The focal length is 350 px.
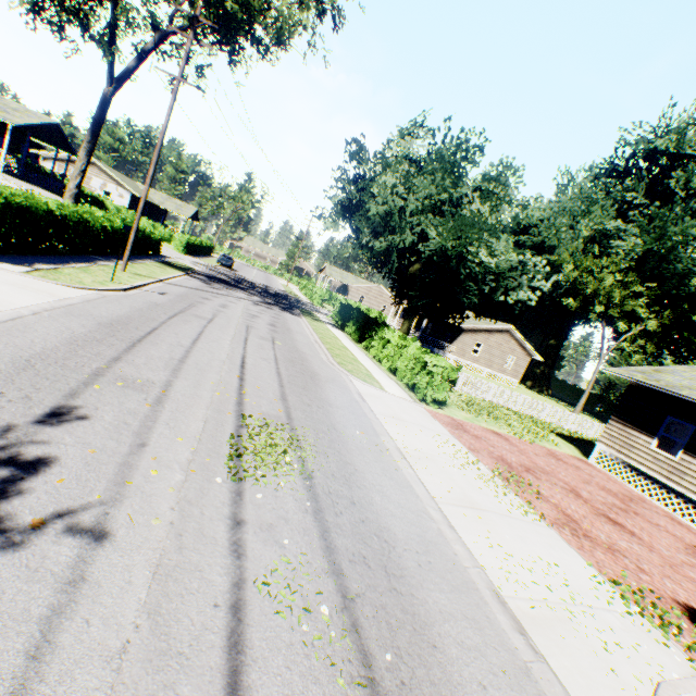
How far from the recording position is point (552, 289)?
44.9 m

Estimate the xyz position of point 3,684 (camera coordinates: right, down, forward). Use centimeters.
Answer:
(-228, 223, 231)

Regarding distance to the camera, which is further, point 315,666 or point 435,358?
point 435,358

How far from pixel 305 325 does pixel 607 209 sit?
43905mm

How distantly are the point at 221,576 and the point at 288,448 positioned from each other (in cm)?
318

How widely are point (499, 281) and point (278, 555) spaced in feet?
65.0

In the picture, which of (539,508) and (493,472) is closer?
(539,508)

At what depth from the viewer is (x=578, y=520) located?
9.21 meters

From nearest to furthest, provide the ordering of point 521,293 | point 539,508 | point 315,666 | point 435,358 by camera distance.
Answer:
1. point 315,666
2. point 539,508
3. point 435,358
4. point 521,293

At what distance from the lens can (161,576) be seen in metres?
3.42

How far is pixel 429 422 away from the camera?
12.6 metres

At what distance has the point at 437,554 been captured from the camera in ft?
17.8

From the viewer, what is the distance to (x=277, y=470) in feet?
19.5

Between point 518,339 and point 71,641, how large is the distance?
147 feet

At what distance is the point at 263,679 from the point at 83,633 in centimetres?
149

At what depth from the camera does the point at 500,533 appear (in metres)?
6.79

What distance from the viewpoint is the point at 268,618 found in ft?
11.3

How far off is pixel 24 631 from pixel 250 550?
2.00 metres

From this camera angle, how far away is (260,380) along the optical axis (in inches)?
390

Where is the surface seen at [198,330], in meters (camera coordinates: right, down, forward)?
(-5.31, -0.64, 12.35)

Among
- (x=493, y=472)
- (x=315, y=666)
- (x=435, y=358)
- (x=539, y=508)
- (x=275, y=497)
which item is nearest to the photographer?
(x=315, y=666)

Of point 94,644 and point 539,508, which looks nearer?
point 94,644

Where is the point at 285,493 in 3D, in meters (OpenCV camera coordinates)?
(-0.97, 2.26, 5.42)
